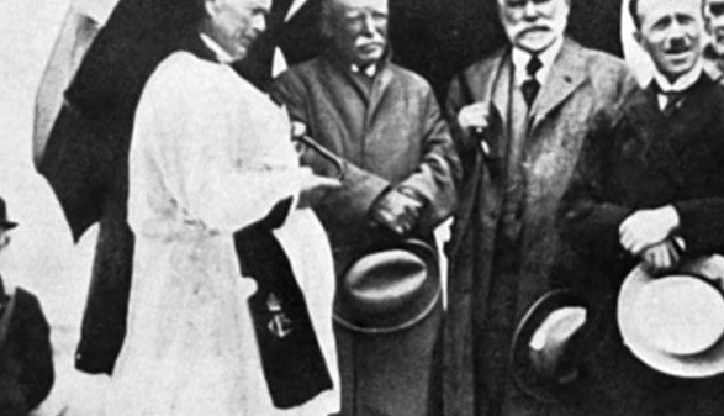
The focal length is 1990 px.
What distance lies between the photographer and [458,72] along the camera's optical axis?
5990mm

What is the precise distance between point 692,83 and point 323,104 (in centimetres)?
111

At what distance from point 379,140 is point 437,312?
0.55m

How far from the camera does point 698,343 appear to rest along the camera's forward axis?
18.6ft

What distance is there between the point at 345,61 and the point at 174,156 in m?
0.59

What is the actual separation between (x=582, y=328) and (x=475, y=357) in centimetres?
35

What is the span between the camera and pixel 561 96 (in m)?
5.90

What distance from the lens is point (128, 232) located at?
608cm

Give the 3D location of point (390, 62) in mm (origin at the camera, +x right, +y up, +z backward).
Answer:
(86, 439, -6018)

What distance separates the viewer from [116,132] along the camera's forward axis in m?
6.11

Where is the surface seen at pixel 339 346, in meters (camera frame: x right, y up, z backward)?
(-0.07, -0.41, -5.96)

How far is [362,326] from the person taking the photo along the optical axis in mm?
5949

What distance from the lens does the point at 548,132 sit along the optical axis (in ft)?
19.4

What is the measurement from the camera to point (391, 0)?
19.7ft

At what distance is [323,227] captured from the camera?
235 inches

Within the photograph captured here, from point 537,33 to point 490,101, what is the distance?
0.81ft

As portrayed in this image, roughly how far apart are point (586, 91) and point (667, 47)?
0.28 meters

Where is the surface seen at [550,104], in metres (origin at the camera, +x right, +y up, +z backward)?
(0.56, 0.31, -5.91)
